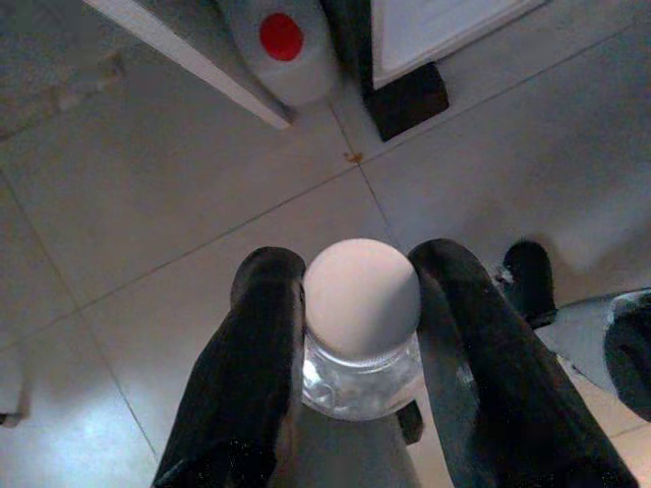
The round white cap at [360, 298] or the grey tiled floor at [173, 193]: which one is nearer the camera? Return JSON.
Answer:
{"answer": "round white cap"}
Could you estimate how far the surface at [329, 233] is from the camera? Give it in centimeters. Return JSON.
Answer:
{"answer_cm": 66.0}
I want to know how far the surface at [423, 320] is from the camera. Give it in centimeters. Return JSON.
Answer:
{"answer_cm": 8.8}
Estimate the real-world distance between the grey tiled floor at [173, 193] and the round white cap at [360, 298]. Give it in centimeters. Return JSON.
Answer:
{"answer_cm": 65.0}
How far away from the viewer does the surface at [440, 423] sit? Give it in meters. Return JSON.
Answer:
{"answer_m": 0.080}
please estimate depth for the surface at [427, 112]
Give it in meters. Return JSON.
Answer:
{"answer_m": 0.607}
